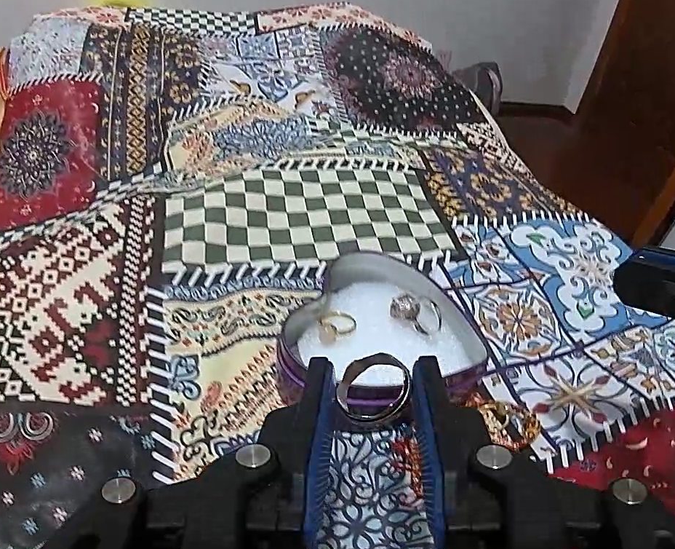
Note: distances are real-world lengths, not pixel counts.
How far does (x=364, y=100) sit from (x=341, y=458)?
0.573 metres

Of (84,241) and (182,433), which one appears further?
(84,241)

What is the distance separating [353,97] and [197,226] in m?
0.441

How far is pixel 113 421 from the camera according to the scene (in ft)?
0.628

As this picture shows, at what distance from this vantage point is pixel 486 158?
0.440 meters

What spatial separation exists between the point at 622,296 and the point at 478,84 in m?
1.569

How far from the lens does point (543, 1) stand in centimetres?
151.7

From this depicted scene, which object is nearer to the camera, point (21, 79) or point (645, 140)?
point (21, 79)

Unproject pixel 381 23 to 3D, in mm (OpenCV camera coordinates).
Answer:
(74, -467, 738)

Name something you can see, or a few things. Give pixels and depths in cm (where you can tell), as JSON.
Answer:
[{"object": "gold ring", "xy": [337, 327]}, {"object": "patterned bedspread", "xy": [301, 204], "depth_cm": 32.3}, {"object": "heart-shaped tin", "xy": [449, 312], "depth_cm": 23.1}, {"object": "wide silver band", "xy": [374, 389]}]

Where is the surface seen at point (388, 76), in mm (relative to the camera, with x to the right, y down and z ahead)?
(79, -321, 671)

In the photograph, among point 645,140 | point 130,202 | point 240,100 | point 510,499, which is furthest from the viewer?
point 645,140

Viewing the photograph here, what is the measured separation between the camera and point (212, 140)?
466 mm

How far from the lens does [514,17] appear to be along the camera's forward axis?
155.3 centimetres

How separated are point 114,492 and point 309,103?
0.599 meters

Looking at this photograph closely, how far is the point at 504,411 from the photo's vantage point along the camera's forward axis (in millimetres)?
216

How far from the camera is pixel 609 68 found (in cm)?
165.8

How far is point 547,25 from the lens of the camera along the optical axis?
1.616 metres
